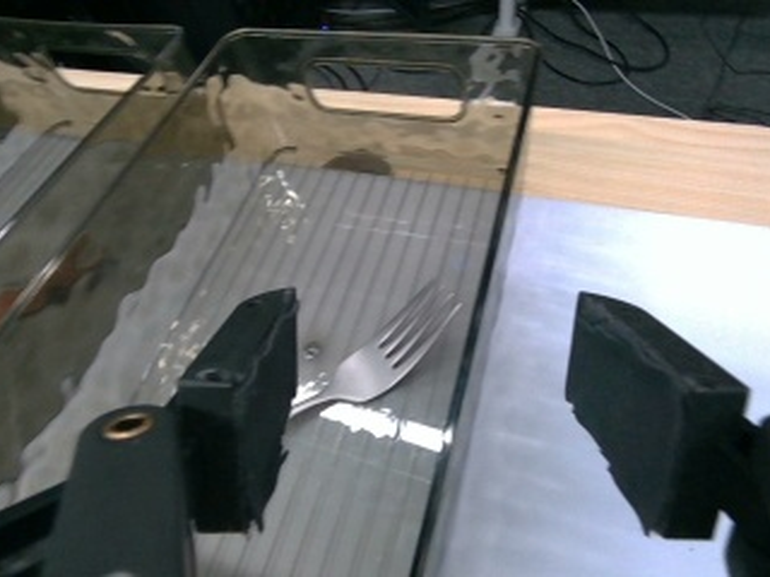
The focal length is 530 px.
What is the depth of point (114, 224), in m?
0.21
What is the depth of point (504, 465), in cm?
19.9
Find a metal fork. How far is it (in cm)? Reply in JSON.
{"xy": [378, 361], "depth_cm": 22.3}
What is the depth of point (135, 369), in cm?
23.7
